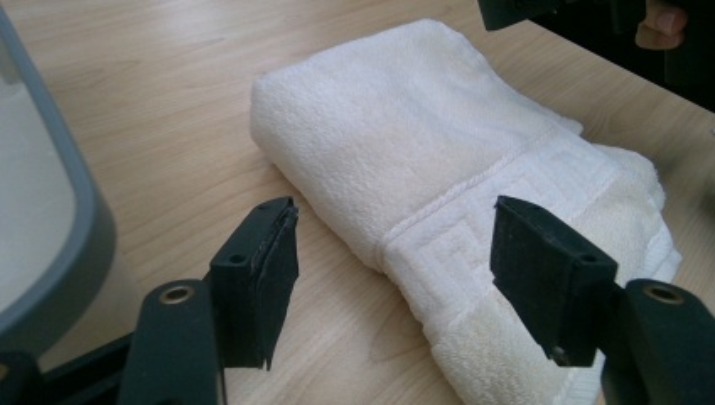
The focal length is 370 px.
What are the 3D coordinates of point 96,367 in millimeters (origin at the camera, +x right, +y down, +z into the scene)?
(-43, 27, 60)

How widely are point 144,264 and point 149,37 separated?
0.22 meters

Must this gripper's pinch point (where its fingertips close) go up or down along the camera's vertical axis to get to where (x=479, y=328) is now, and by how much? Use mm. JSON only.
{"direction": "down", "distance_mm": 41}

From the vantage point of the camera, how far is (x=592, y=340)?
0.07 metres

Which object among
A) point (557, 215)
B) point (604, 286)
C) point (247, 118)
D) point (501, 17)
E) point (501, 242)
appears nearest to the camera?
point (604, 286)

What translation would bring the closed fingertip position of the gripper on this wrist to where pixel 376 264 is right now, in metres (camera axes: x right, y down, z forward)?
(-0.001, 0.021, 0.056)

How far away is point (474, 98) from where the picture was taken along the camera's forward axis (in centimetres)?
22.7

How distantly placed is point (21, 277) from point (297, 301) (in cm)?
12.7

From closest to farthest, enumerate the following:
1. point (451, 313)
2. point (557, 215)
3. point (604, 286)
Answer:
point (604, 286)
point (451, 313)
point (557, 215)

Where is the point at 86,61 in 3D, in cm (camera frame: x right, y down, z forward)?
(-20.6, -10.7, 27.5)

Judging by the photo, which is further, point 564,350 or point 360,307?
point 360,307

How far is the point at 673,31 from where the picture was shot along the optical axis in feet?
0.68

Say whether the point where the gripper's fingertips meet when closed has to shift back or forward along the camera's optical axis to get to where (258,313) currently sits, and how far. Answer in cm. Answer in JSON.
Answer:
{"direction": "back", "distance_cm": 4.1}

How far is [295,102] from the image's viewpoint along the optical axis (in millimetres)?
189

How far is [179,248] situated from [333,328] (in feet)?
0.29

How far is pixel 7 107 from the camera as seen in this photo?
0.754 feet

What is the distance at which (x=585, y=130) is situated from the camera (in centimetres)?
29.3

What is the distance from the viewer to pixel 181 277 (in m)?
0.18

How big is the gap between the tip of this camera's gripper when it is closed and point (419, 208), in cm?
5.1

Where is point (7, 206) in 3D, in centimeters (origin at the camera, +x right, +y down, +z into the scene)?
(-18.1, 0.2, 18.8)

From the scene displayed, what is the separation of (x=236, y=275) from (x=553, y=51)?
0.41 metres

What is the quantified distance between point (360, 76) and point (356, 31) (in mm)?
178

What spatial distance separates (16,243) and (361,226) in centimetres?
16.9

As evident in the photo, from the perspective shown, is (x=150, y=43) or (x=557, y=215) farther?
(x=150, y=43)

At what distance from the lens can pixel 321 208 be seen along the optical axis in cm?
18.2

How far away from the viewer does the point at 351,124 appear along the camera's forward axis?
177 millimetres

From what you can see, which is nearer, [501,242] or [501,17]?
[501,242]
